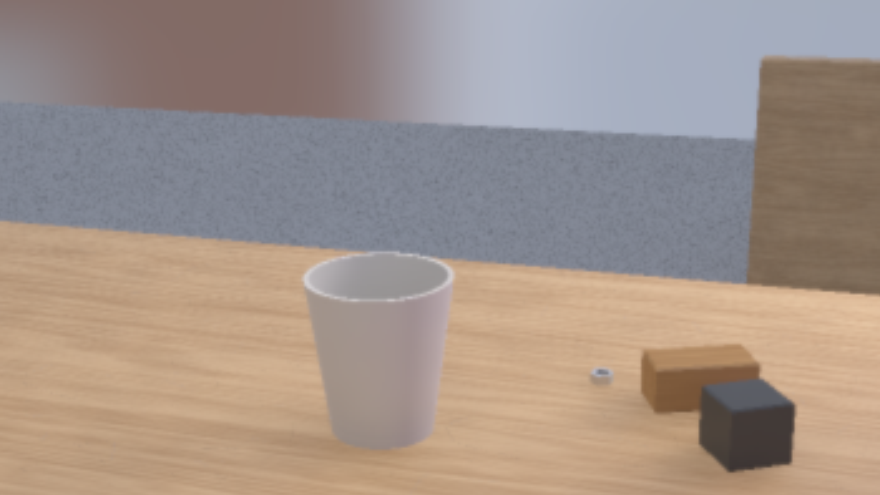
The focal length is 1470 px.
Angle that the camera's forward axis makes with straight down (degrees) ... 72
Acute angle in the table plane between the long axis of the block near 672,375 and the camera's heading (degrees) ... 82
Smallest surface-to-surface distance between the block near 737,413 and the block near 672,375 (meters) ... 0.039
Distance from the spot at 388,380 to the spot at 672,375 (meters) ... 0.175
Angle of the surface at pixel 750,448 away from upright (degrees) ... 0
